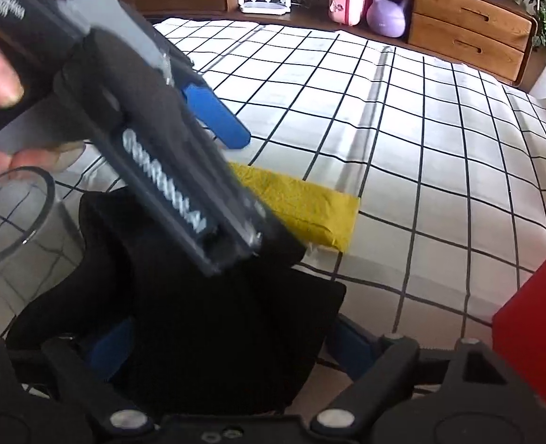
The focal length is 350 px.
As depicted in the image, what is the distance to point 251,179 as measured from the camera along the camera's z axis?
19.9 cm

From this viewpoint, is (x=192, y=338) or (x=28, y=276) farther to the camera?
(x=192, y=338)

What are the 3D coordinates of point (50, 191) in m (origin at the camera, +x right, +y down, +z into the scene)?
(-0.075, -0.011, 0.102)

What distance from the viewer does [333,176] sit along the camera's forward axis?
225 millimetres

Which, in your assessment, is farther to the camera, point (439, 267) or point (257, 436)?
point (439, 267)

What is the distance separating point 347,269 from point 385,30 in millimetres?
1377

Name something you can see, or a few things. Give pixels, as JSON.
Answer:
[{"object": "empty clear glass cup", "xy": [1, 217]}]

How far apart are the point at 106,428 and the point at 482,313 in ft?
0.591

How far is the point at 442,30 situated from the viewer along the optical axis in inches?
43.45

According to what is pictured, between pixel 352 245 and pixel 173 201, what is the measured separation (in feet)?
0.394

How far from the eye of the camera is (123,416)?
5.6 cm

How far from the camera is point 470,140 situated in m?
0.260

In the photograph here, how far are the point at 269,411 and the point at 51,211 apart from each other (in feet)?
0.374

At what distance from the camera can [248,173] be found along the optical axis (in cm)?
20.2

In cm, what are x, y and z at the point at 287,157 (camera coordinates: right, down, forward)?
(1.0, -4.4, 23.7)

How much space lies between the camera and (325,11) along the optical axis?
140.8 cm

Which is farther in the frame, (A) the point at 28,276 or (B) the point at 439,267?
(B) the point at 439,267

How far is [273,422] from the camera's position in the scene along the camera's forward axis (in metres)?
0.059
